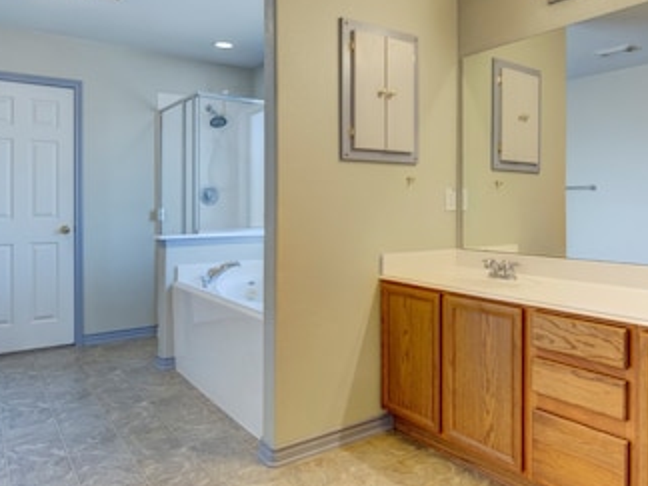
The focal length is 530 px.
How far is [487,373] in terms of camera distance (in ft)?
6.74

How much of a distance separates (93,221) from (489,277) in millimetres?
3174

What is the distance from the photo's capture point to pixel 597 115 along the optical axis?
2205mm

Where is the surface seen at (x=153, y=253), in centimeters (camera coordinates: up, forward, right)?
(-6, 452, -142)

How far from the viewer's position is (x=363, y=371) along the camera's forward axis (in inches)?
99.7

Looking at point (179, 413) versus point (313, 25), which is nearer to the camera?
point (313, 25)

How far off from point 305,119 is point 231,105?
7.23 feet

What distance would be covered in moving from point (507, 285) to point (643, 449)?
80 centimetres

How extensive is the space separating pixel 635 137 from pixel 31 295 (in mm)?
4067

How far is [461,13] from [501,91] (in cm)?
49

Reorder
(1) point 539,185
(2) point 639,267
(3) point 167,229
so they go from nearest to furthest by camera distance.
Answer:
(2) point 639,267 < (1) point 539,185 < (3) point 167,229

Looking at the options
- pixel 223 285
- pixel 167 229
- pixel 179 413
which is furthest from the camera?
pixel 167 229

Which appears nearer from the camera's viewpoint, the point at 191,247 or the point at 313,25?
the point at 313,25

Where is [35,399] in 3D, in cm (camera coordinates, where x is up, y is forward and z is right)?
(-87, 315, -162)

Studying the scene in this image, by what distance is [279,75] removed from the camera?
85.2 inches

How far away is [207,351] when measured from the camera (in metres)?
3.11

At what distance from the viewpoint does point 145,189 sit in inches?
175

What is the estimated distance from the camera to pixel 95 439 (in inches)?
103

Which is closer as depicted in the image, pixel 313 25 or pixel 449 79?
pixel 313 25

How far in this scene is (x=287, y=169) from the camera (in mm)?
2214

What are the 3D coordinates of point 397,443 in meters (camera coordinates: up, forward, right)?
(-0.92, 2.51, 0.35)

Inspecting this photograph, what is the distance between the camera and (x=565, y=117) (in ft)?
7.59

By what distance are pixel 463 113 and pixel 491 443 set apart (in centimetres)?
160
